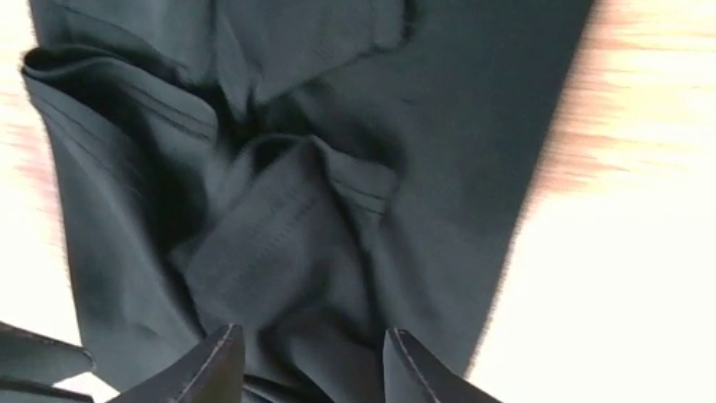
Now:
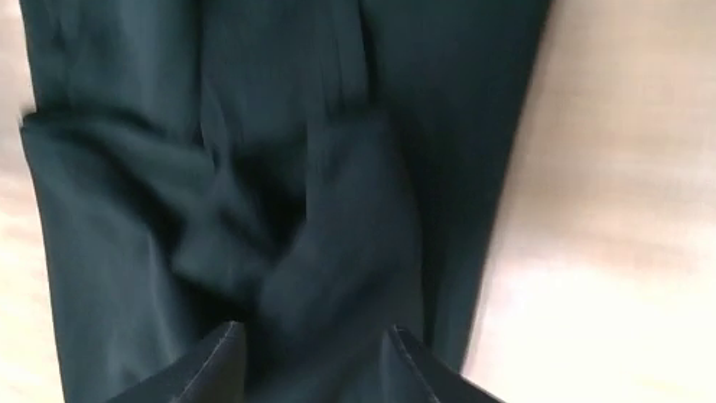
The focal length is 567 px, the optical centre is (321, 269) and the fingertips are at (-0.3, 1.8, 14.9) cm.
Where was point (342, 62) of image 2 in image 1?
out of view
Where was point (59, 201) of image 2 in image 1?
[67, 148]
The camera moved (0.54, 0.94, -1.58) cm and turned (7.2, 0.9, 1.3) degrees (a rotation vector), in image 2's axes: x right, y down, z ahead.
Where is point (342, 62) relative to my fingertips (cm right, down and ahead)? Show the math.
Same point in image 1: out of view, so can't triangulate
Depth by eye ≈ 18.2 cm
Right of the camera = (x - centre x) × depth / focal length = (342 - 321) × 18.2 / 567 = 0.7 cm
Down from the camera = (y - centre y) × depth / focal length = (62 - 269) × 18.2 / 567 = -6.6 cm
Offset = (right, down, depth) - fingertips = (0.7, -6.6, 18.2) - (-0.3, 1.8, 14.9) = (1.0, -8.4, 3.3) cm
Would the fingertips close on that exact spot? no
